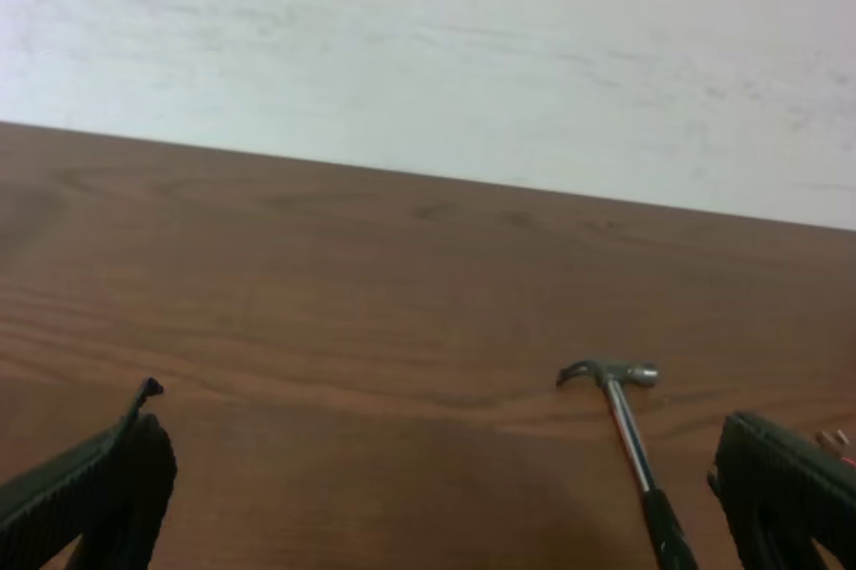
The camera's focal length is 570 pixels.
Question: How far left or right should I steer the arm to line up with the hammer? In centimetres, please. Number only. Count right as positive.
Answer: +11.1

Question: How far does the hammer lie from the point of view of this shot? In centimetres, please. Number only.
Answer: 36.6

